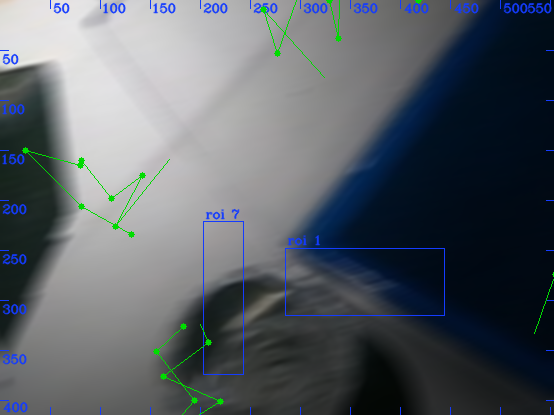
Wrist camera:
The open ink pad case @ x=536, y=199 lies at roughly nineteen centimetres from the camera.
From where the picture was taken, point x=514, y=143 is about twenty centimetres away.
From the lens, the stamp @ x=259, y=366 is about twelve centimetres away.
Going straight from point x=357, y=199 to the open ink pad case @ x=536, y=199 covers five centimetres.
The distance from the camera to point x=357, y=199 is twenty centimetres.
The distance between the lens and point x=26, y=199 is nine centimetres.
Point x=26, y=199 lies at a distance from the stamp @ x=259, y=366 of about five centimetres.
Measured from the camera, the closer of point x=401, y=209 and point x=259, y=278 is point x=259, y=278.
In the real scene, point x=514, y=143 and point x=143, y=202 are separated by thirteen centimetres, point to point.
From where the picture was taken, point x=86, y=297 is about twenty-three centimetres away.
